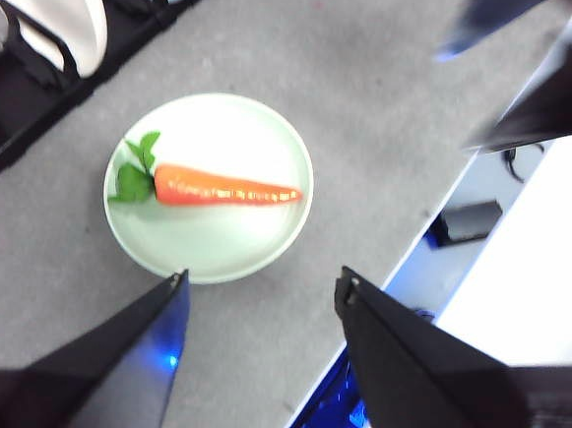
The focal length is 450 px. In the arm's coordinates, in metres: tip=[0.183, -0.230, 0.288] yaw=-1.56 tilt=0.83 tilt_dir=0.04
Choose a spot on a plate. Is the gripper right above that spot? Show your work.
Plate: at (219, 133)
Going straight down, the gripper lands at: (277, 374)
Error right in the picture ≈ -0.057 m
Error up in the picture ≈ 0.239 m
Picture right, in the arm's axes = (cos(yaw), sin(yaw)) = (cos(-1.56), sin(-1.56)) = (0.011, -1.000)
Picture up, in the arm's axes = (-sin(yaw), cos(yaw)) = (1.000, 0.011)
Move = error right · picture right + error up · picture up = -0.057 · (0.011, -1.000) + 0.239 · (1.000, 0.011) = (0.238, 0.060) m
Goal = tip + move = (0.183, -0.230) + (0.238, 0.060) = (0.421, -0.170) m
Length of the move = √(0.238² + 0.060²) = 0.245 m
Lined up (within 0.02 m)? 0.245 ≥ 0.02, so no
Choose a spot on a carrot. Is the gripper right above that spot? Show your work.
Carrot: at (179, 186)
Going straight down, the gripper lands at: (277, 374)
Error right in the picture ≈ -0.089 m
Error up in the picture ≈ 0.163 m
Picture right, in the arm's axes = (cos(yaw), sin(yaw)) = (cos(-1.56), sin(-1.56)) = (0.011, -1.000)
Picture up, in the arm's axes = (-sin(yaw), cos(yaw)) = (1.000, 0.011)
Move = error right · picture right + error up · picture up = -0.089 · (0.011, -1.000) + 0.163 · (1.000, 0.011) = (0.162, 0.091) m
Goal = tip + move = (0.183, -0.230) + (0.162, 0.091) = (0.345, -0.139) m
Length of the move = √(0.162² + 0.091²) = 0.186 m
Lined up (within 0.02 m)? 0.186 ≥ 0.02, so no
